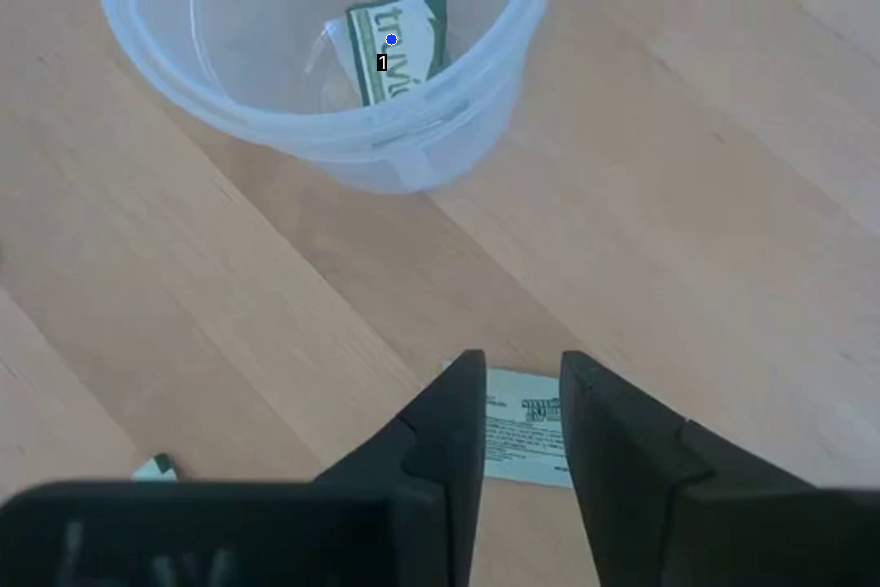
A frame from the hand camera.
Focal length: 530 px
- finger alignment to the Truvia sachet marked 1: 0.038 m left, then 0.074 m up.
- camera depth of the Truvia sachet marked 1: 0.195 m.
